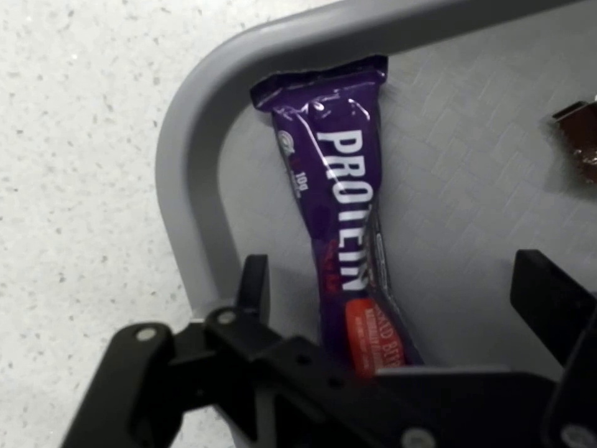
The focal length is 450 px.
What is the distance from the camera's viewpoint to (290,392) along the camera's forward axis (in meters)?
0.085

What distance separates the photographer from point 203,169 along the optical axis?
17.7cm

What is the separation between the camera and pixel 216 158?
0.595 ft

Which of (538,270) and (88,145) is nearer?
(538,270)

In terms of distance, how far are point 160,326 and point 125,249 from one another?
92mm

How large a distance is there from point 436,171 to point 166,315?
12.8 cm

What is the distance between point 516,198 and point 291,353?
13.1 centimetres

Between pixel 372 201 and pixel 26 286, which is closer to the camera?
pixel 372 201

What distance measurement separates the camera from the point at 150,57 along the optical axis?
18.0 centimetres

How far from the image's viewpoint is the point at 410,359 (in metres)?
0.164

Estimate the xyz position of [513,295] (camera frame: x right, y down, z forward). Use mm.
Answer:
(76, 25, 160)

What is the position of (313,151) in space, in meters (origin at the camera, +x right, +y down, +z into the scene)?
(0.005, -0.025, 0.156)

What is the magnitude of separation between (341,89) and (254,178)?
0.050 metres

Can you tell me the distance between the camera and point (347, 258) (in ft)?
0.505

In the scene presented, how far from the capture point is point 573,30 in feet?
0.558

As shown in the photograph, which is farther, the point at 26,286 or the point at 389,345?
the point at 26,286

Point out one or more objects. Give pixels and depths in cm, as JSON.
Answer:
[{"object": "purple protein bar", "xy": [339, 167], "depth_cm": 15.6}]

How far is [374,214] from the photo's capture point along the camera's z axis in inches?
6.59
